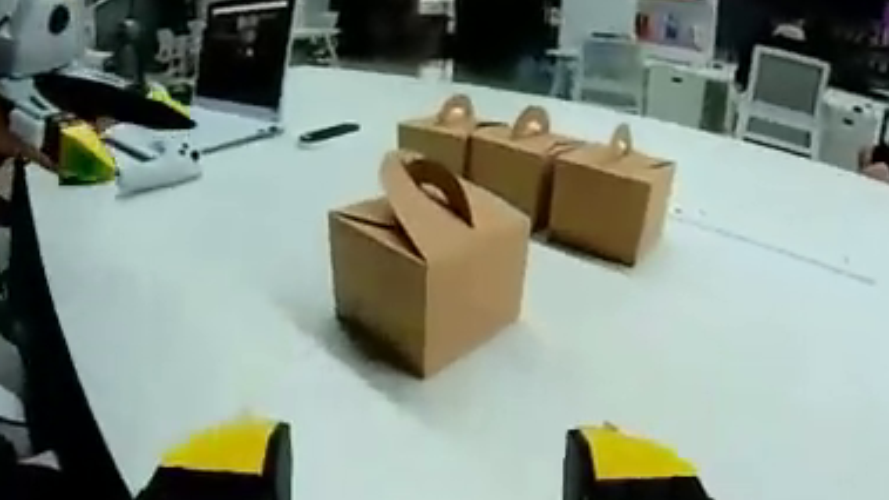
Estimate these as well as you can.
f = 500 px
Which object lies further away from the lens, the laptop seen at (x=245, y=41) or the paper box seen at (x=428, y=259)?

the laptop

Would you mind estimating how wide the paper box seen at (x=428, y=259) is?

0.131 metres

